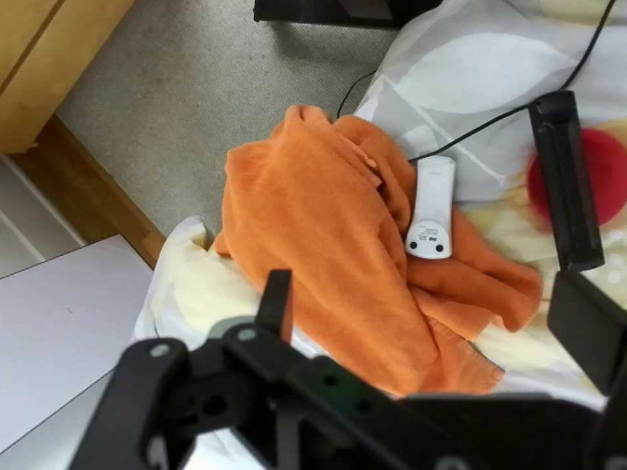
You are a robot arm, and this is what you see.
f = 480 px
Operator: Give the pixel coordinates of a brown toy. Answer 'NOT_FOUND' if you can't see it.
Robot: NOT_FOUND
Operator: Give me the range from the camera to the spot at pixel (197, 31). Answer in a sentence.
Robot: The spot at pixel (197, 31) lies at roughly 4.6 feet from the camera.
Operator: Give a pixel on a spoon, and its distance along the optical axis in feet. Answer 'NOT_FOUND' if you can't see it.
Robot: NOT_FOUND
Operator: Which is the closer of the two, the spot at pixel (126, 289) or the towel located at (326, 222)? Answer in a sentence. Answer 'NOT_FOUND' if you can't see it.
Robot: When the spot at pixel (126, 289) and the towel located at (326, 222) are compared by distance to the camera, the closer is the towel located at (326, 222).
